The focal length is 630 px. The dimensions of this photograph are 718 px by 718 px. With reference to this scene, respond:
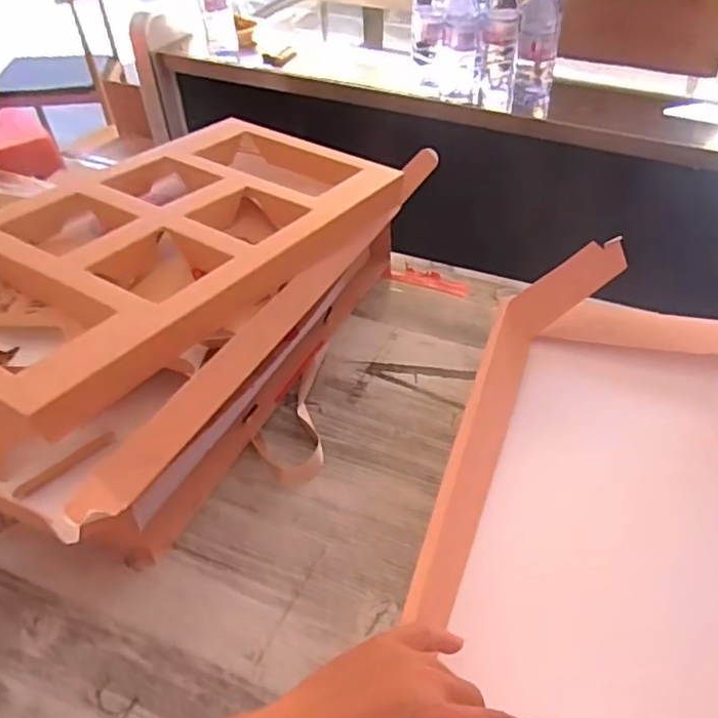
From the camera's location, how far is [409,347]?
0.724 meters

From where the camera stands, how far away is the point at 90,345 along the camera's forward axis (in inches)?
18.85

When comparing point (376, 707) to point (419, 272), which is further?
point (419, 272)

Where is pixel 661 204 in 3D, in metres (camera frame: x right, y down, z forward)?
(0.532, -0.272, 1.072)

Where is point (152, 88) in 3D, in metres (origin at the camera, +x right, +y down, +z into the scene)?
(-0.401, -0.531, 1.320)

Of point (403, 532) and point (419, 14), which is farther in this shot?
point (419, 14)

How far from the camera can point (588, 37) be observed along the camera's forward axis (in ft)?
4.152

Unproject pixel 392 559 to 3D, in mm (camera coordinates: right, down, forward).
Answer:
(28, 166, 517)

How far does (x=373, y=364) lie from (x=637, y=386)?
28.5cm

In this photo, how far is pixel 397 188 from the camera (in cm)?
71.5

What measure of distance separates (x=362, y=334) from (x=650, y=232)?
658 mm

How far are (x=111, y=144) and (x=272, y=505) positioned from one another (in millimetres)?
1885

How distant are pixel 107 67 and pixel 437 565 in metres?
2.469

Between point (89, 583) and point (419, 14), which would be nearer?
point (89, 583)

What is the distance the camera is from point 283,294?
0.606 metres

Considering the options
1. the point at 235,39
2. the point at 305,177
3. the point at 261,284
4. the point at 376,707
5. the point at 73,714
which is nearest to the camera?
the point at 376,707

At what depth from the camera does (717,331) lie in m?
0.662

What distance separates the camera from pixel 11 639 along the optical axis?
488 millimetres

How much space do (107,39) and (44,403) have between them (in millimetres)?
2441

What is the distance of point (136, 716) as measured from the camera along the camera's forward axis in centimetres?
44.0

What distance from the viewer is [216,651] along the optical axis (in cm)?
47.0

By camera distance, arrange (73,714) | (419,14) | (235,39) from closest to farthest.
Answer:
(73,714) → (419,14) → (235,39)

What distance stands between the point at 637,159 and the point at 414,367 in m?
0.666
